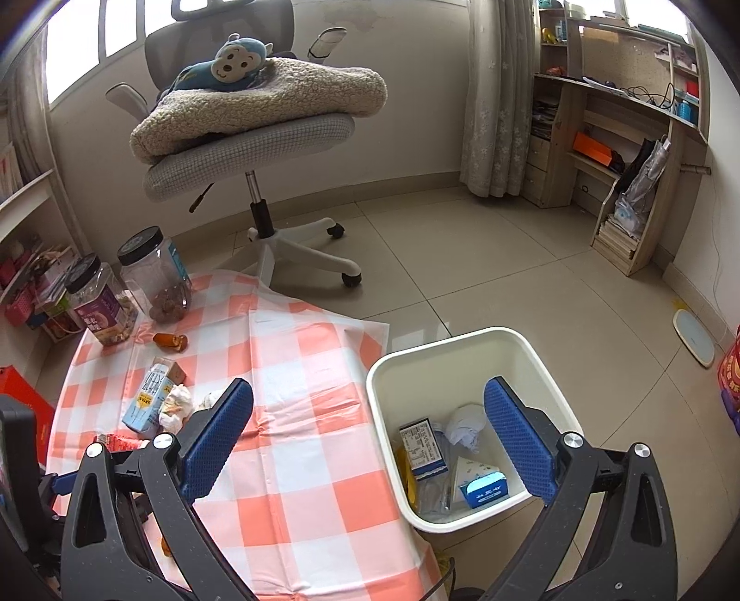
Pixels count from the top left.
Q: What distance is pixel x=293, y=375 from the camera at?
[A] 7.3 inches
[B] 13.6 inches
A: [B] 13.6 inches
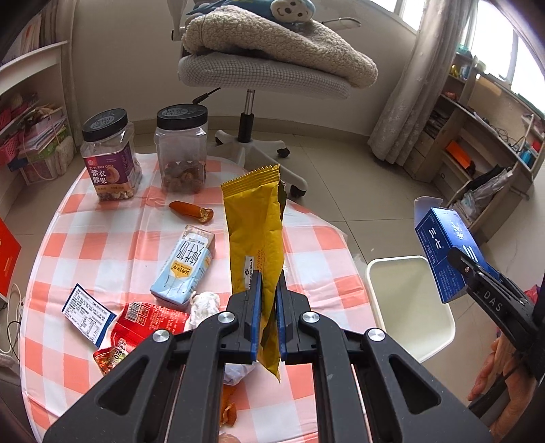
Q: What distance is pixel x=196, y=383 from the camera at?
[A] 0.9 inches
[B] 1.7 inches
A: [B] 1.7 inches
